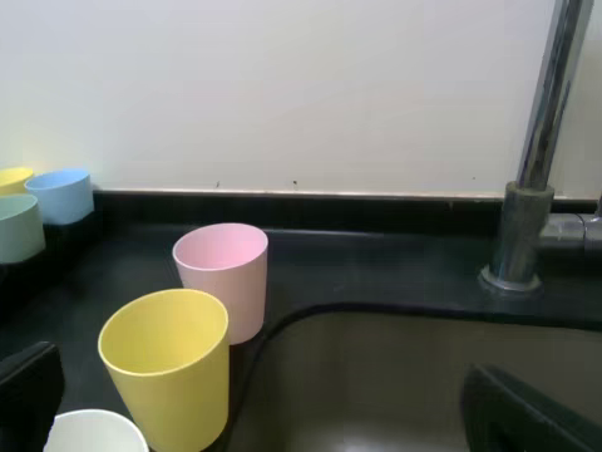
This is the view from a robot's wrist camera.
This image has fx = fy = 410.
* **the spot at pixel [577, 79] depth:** 0.425 m.
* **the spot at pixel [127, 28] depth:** 0.448 m.
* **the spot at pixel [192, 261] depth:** 0.334 m.
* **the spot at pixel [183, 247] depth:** 0.326 m.
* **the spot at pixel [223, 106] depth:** 0.472 m.
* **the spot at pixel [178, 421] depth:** 0.223 m.
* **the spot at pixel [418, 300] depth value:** 0.386 m.
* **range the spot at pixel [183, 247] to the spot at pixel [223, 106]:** 0.214 m.
